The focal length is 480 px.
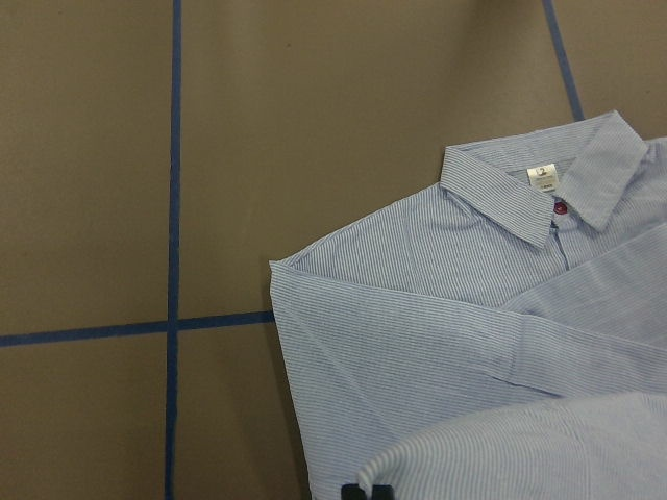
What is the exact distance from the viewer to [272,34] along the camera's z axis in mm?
515

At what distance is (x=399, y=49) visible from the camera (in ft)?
1.645

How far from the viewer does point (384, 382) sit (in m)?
0.403

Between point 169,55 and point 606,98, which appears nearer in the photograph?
point 606,98

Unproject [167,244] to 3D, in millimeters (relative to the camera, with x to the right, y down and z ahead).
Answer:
(-156, -8, 453)

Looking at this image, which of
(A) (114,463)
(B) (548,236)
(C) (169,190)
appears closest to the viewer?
(A) (114,463)

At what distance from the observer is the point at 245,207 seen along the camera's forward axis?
459mm

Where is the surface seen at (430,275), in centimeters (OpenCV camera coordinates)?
(8.6, 2.0, 43.1)

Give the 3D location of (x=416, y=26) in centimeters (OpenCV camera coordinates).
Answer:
(8.6, -23.8, 50.8)

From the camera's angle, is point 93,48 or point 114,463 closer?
point 114,463

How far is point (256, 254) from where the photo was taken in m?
0.445

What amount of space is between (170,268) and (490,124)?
334mm

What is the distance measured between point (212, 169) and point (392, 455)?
1.121 feet

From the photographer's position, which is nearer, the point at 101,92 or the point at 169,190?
the point at 169,190

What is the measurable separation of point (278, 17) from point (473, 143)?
0.250 meters

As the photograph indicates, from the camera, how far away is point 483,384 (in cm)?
39.7

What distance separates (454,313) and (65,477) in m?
0.352

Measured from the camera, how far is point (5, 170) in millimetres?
486

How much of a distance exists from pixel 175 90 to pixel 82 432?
1.108 feet

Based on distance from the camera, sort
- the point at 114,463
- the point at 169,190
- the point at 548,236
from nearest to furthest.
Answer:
the point at 114,463 < the point at 548,236 < the point at 169,190

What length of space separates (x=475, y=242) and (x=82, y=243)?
1.200 ft

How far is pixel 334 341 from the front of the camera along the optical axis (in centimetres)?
41.5

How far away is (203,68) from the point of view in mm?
508
